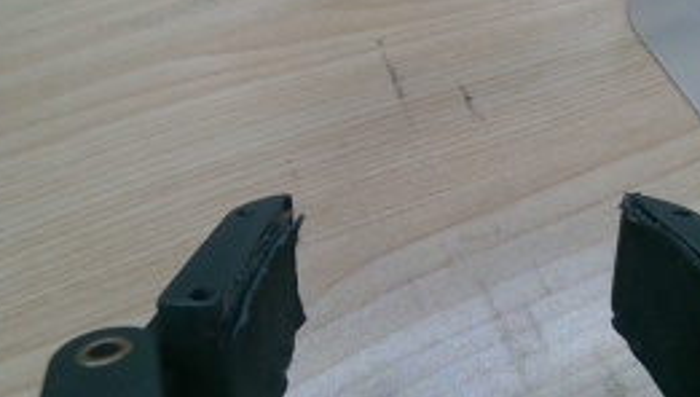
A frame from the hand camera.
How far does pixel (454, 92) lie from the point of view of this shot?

19.9cm

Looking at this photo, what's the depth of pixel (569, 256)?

16.4cm

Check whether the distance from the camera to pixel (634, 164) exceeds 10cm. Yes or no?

yes

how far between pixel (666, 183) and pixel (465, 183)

6.1cm

